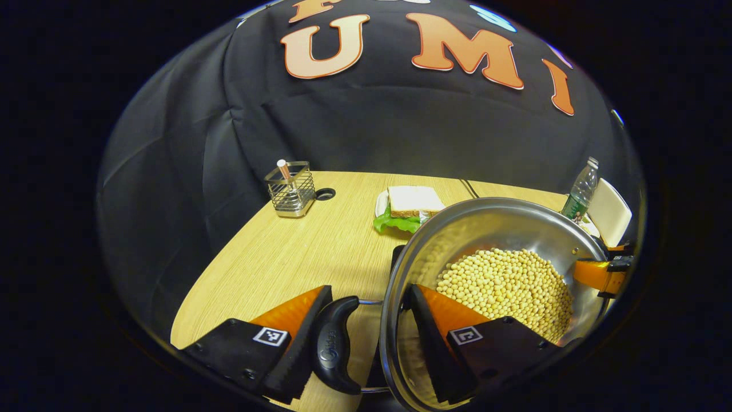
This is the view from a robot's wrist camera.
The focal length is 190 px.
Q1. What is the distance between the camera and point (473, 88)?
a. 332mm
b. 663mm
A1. a

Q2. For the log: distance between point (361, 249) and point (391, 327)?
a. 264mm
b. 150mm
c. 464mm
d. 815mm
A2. a

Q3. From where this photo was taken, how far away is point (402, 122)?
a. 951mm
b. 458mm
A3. b

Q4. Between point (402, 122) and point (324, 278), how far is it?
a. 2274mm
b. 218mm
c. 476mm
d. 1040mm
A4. c

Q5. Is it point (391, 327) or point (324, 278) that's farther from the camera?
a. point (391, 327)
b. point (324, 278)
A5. b

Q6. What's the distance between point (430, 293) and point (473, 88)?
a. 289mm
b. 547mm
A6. b

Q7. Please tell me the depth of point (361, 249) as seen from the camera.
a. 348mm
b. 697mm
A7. a

